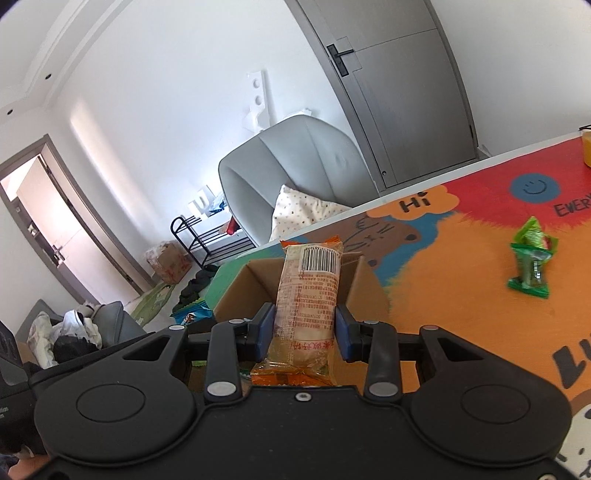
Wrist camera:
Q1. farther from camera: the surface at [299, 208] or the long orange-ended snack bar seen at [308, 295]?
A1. It's the surface at [299, 208].

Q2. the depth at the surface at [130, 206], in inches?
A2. It's 89.6 inches away.

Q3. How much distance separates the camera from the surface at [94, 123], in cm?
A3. Roughly 175.7 centimeters.

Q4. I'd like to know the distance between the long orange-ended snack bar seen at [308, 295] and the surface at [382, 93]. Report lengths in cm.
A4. I get 182.7 centimeters.

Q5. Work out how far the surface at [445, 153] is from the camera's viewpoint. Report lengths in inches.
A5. Estimated at 69.0 inches.

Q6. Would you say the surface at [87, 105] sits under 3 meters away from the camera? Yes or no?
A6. Yes.

